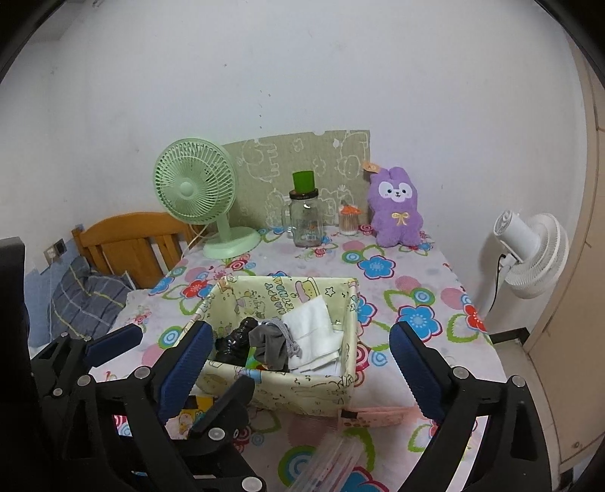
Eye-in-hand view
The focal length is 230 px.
The camera sees the spot at pixel (304, 298) at a depth of 12.7 in.
For the spot at pixel (436, 291) versus the spot at pixel (376, 78), closer to the camera is the spot at pixel (436, 291).
Out of the spot at pixel (142, 427) and the spot at pixel (360, 134), the one further from the camera is the spot at pixel (360, 134).
The camera sees the spot at pixel (237, 162) at a depth of 25.4 in.
The spot at pixel (356, 245) is at a depth of 22.8 in.
Straight-line distance, the spot at pixel (376, 78) to the spot at pixel (436, 291): 21.9 in.
Taking depth into account, the spot at pixel (356, 245) and the spot at pixel (360, 134) are 12.2 in apart.
